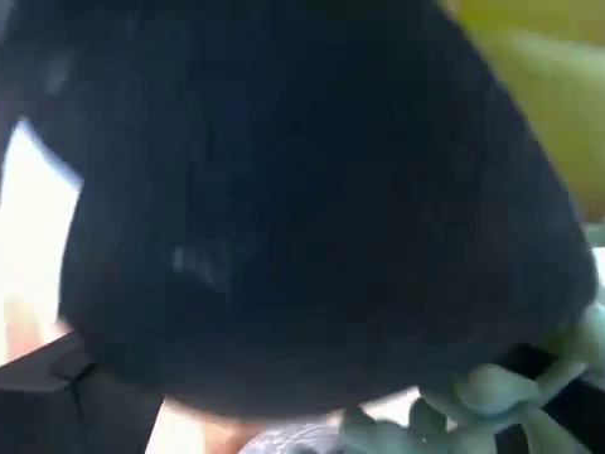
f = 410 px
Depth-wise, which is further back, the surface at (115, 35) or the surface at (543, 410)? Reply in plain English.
The surface at (543, 410), I'd say.
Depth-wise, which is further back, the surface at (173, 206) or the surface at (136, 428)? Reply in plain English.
The surface at (136, 428), I'd say.
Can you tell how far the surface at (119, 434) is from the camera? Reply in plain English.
That's 65 mm.
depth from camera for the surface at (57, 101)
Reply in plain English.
Estimated at 47 mm.
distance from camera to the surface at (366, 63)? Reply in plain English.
It's 48 mm away.
